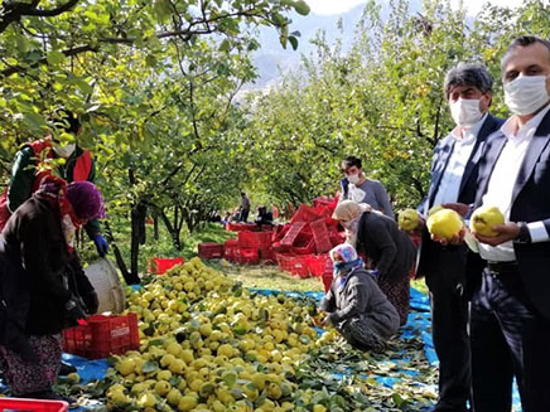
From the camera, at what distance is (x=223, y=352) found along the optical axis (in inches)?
164

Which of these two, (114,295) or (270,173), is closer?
(114,295)

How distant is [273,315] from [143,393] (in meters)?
2.07

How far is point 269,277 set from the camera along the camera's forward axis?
30.7ft

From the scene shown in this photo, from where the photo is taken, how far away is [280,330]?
4976 mm

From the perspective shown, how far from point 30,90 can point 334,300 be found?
10.9 ft

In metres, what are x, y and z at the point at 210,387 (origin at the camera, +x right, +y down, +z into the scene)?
(-0.39, 1.10, 3.35)

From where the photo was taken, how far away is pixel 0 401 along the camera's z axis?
2.26 m

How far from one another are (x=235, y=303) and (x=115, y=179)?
3.37m

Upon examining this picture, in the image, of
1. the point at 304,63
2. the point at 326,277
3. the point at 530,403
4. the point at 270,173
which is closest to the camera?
the point at 530,403

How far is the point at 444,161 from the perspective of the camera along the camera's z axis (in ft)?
10.9

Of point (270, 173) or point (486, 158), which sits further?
point (270, 173)

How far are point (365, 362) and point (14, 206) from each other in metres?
2.93

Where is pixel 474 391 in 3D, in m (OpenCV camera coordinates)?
(0.87, 0.81, 2.41)

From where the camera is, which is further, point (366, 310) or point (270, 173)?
point (270, 173)

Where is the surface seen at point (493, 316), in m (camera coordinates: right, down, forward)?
(0.90, 0.46, 2.26)

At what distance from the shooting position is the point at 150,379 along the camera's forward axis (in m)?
3.72

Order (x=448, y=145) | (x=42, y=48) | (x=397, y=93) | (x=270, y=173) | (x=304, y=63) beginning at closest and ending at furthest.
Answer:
(x=42, y=48) < (x=448, y=145) < (x=397, y=93) < (x=270, y=173) < (x=304, y=63)

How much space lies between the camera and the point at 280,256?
9.77m

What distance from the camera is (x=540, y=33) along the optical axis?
743 cm

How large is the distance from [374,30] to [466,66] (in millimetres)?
16051

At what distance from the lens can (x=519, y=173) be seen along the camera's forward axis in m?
2.13

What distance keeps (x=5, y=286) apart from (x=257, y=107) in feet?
63.9
